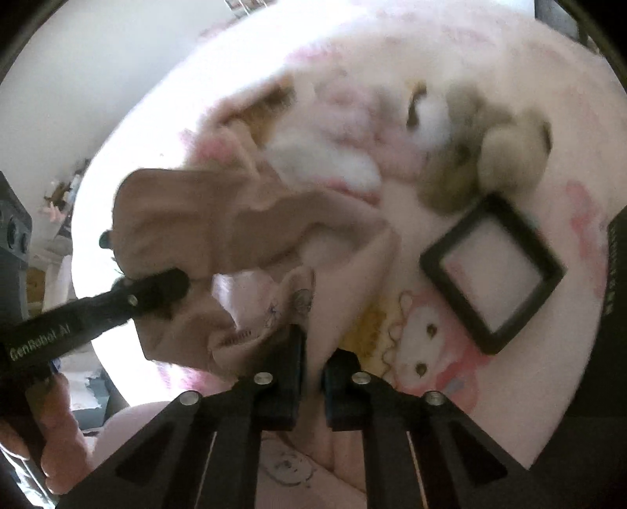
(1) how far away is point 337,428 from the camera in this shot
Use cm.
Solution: ~6.7 cm
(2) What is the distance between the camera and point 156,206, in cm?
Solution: ~11.5 cm
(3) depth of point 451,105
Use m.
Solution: ~0.099 m
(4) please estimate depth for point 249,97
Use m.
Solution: ~0.185 m
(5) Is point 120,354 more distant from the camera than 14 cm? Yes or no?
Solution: yes
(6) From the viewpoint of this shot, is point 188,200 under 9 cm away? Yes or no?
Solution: no
